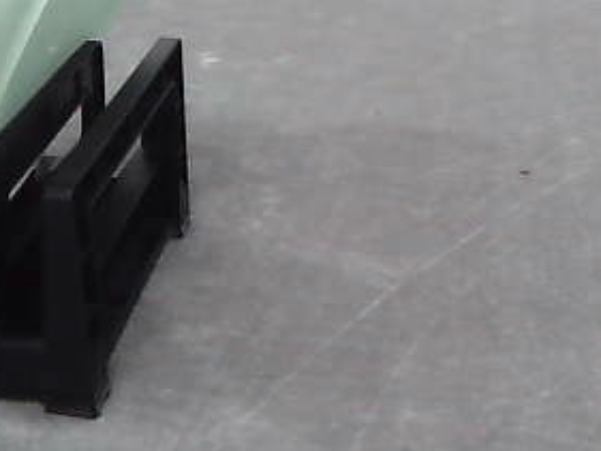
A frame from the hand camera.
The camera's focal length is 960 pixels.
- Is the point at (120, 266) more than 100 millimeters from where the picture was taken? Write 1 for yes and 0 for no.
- 1
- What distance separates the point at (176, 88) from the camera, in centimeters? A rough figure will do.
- About 36 centimeters from the camera.
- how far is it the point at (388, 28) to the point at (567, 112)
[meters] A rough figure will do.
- Roughly 0.14 meters.
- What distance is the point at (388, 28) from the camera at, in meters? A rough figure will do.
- Around 0.61 meters.
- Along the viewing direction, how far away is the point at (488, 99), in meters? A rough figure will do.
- It's about 0.52 meters away.
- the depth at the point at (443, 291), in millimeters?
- Maybe 362 millimeters.
